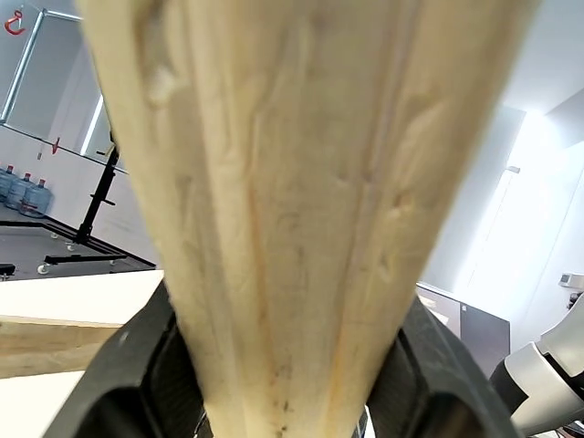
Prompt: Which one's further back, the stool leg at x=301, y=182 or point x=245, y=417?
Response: Point x=245, y=417 is farther.

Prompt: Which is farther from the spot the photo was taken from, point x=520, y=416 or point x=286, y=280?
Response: Point x=520, y=416, by depth.

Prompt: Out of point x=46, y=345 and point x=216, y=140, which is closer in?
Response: Point x=216, y=140 is nearer the lens.

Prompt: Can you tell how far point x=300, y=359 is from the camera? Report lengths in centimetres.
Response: Roughly 6.2 centimetres from the viewpoint.

